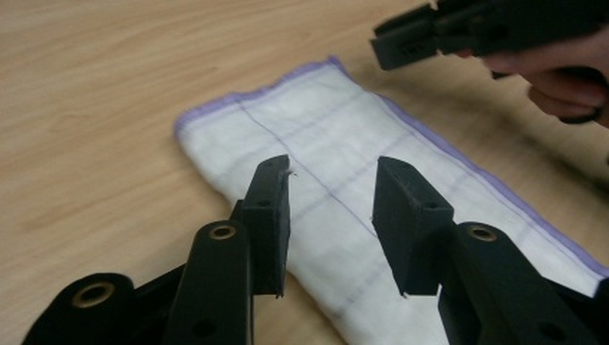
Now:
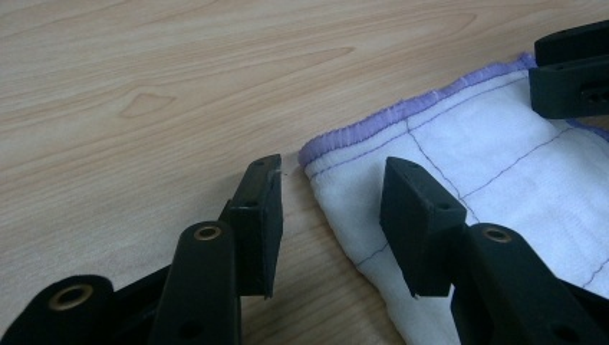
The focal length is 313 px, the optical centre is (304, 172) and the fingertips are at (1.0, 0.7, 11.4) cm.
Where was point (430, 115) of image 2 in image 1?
[259, 100]
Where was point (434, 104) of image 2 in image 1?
[262, 94]
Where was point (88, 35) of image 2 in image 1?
[18, 83]
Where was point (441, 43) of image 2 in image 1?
[282, 56]
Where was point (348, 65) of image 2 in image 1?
[213, 79]
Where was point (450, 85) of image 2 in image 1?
[274, 81]
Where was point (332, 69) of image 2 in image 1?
[201, 83]
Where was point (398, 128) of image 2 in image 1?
[234, 107]
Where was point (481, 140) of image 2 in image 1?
[293, 110]
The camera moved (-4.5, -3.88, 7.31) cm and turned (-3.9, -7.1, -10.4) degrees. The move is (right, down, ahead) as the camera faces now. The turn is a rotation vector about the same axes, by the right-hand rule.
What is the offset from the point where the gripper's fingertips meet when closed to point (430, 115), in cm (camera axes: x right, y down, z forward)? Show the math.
Same point in image 1: (259, 100)
Lens distortion: small
Without the rotation = (259, 100) rotated by (3.9, 7.1, 10.4) degrees = (313, 74)
Shift in x = 313 - 430 = -117 px
Pixels from centre = 313 - 304 = 9 px
Depth = (focal length × move right - pixels from centre × move ahead) / shift = (313 × (-4.5) - 9 × 7.31) / (-117) = (-1408.5 - 65.79) / (-117) = -1474.29 / (-117) = 12.6 cm
Right of the camera = (x - centre x) × depth / focal length = (430 - 304) × 12.6 / 313 = 5.1 cm
Down from the camera = (y - centre y) × depth / focal length = (115 - 172) × 12.6 / 313 = -2.3 cm
From the fingertips = (right, down, depth) - fingertips = (5.1, -2.3, 12.6) - (1.0, 0.7, 11.4) = (4.1, -3.0, 1.2) cm
Between the fingers? no
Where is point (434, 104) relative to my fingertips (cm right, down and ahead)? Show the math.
Same point in image 1: (262, 94)
Lens distortion: small
Without the rotation = (262, 94) rotated by (3.9, 7.1, 10.4) degrees = (317, 69)
Shift in x = 317 - 434 = -117 px
Pixels from centre = 317 - 304 = 13 px
Depth = (focal length × move right - pixels from centre × move ahead) / shift = (313 × (-4.5) - 13 × 7.31) / (-117) = (-1408.5 - 95.03) / (-117) = -1503.53 / (-117) = 12.9 cm
Right of the camera = (x - centre x) × depth / focal length = (434 - 304) × 12.9 / 313 = 5.4 cm
Down from the camera = (y - centre y) × depth / focal length = (104 - 172) × 12.9 / 313 = -2.8 cm
From the fingertips = (right, down, depth) - fingertips = (5.4, -2.8, 12.9) - (1.0, 0.7, 11.4) = (4.4, -3.5, 1.5) cm
Between the fingers? no
